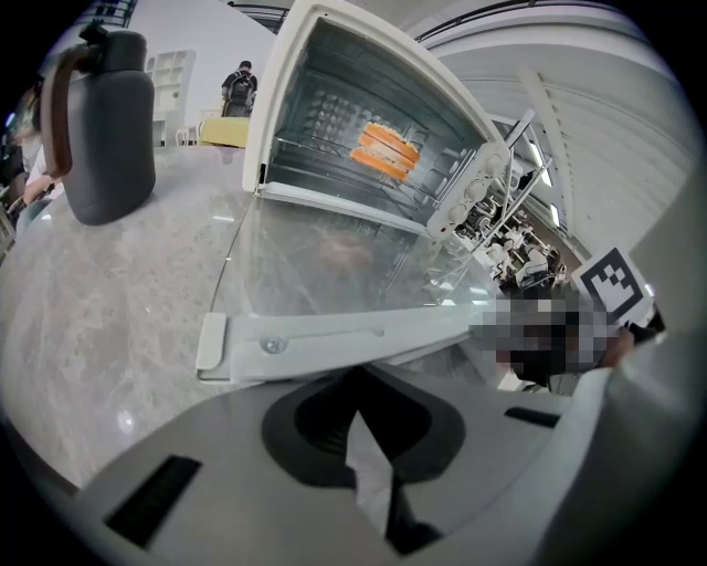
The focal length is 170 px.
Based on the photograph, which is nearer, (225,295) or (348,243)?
(225,295)

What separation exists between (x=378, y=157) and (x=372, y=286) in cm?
21.8

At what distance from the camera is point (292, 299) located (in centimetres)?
13.9

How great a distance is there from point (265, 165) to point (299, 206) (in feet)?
0.279

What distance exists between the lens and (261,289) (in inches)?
5.20

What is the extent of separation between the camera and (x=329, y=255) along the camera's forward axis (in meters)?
0.195

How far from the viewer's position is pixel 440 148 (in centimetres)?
28.5

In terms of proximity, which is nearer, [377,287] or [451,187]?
[377,287]

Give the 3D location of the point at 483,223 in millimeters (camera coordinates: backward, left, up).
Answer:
(-1177, -1113, 485)

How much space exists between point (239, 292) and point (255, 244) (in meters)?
0.062

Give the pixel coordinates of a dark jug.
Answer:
[106, 122]

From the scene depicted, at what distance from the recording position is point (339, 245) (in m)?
0.217

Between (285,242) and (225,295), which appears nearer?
(225,295)

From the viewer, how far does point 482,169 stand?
0.233 m

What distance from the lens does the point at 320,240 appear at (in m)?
0.207

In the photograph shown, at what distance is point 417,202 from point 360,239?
0.206 meters

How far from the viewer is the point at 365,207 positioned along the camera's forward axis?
0.865ft

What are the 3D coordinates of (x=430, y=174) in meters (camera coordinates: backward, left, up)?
(-0.317, -0.171, 0.239)
